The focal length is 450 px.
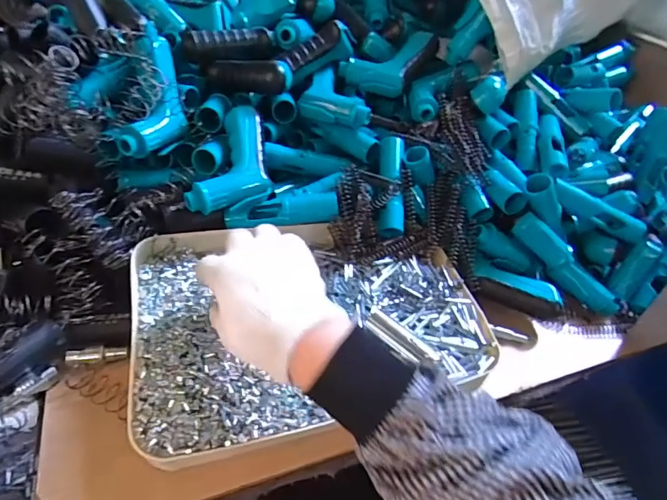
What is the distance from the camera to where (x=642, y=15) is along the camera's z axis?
2.935ft

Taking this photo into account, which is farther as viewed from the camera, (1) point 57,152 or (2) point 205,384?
(1) point 57,152

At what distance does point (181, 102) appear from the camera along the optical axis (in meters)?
0.495

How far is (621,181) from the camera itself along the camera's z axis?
623 millimetres

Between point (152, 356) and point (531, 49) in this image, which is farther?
point (531, 49)

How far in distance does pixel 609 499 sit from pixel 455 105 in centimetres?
45.7

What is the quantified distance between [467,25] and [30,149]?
542mm

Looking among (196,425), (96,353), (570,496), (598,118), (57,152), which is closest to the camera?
(570,496)

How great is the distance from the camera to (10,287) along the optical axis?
0.451 m

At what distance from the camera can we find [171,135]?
480mm

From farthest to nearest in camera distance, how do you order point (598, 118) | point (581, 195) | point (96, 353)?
point (598, 118)
point (581, 195)
point (96, 353)

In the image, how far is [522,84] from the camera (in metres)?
0.641

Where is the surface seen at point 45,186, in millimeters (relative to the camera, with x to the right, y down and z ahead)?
(-293, -64, 455)

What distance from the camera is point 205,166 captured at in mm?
485

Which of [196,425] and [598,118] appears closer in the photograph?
[196,425]

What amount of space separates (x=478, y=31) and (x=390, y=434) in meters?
0.545

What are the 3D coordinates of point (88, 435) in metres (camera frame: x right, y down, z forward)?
(-0.202, 0.154, 0.370)

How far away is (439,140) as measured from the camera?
0.532 meters

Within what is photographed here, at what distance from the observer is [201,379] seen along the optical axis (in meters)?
0.360

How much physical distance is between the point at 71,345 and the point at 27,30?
1.162 ft

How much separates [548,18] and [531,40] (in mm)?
38

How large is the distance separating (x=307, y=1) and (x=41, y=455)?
596 millimetres

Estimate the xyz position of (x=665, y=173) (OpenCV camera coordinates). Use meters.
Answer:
(0.479, -0.111, 0.646)
